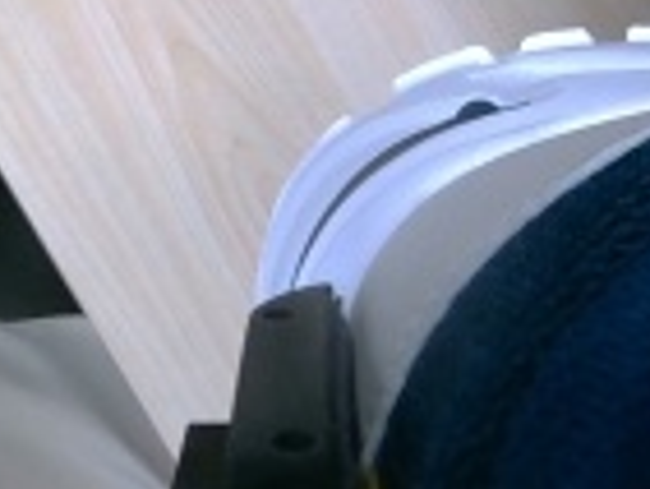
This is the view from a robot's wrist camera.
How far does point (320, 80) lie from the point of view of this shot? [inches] 12.4
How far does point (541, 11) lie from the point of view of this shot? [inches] 12.0
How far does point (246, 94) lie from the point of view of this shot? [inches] 12.5
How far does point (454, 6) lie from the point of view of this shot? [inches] 12.1
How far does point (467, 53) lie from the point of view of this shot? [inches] 12.0
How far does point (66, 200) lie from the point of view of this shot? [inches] 12.9
